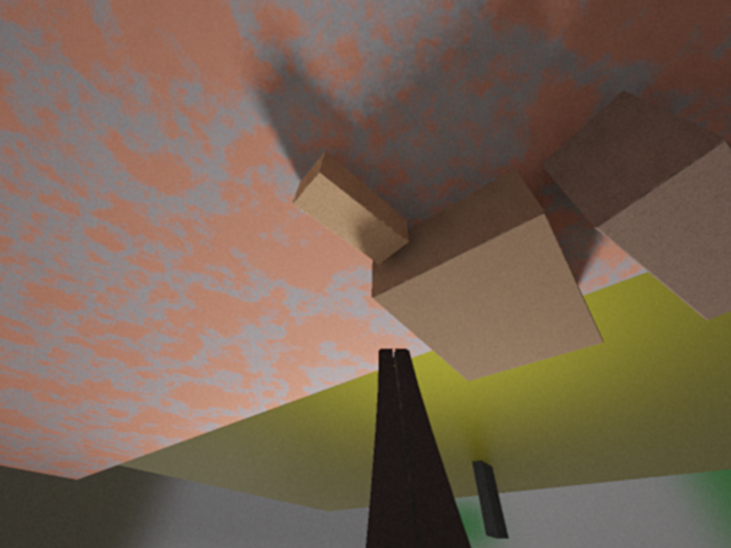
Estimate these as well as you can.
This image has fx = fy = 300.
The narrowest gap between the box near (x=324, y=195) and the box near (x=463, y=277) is 0.005 meters.
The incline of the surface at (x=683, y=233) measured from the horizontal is 0°.
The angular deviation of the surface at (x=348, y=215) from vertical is 90°.
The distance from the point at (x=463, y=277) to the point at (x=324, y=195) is 0.111 meters.
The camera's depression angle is 46°.
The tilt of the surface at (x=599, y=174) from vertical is 0°.
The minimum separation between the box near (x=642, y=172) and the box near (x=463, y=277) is 0.015 meters.
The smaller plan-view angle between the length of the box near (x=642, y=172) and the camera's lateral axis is 33°.
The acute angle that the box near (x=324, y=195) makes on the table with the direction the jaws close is 42°.
